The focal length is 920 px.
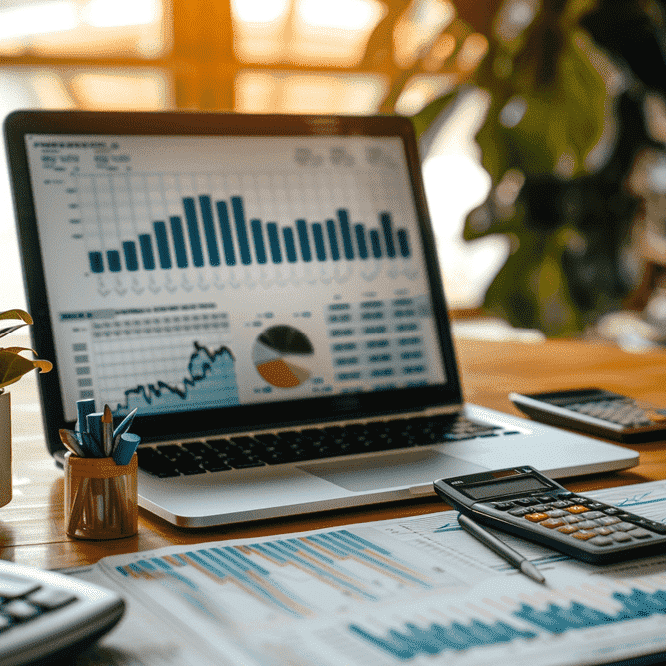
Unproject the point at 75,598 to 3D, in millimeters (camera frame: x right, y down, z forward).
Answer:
(-127, 131, 451)

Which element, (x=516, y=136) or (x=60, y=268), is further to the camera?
(x=516, y=136)

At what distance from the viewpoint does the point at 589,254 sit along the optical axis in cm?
273

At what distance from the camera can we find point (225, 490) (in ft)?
2.34

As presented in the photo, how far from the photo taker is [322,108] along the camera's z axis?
3.38 m

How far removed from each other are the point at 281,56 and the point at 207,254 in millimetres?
2474

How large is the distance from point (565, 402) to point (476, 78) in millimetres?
1935

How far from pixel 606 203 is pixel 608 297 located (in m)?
0.28

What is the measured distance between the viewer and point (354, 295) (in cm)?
100

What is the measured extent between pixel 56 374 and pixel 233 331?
7.2 inches

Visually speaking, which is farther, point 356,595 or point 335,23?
point 335,23

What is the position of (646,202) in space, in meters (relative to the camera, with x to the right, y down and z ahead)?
(0.94, -0.39, 2.76)

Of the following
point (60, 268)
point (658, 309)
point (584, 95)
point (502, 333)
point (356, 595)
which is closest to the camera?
point (356, 595)

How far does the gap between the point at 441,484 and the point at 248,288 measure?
1.16 feet

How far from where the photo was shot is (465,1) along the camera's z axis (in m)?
2.77

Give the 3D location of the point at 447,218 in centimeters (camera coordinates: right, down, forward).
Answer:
(43, -43, 344)

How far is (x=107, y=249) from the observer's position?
2.94 ft

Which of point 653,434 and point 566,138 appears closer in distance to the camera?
point 653,434

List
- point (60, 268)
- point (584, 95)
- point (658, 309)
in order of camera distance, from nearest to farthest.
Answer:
point (60, 268) → point (584, 95) → point (658, 309)

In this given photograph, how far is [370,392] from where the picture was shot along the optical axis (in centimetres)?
98

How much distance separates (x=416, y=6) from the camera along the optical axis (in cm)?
336

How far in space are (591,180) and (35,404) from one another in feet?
6.71

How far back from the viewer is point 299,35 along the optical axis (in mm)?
3269
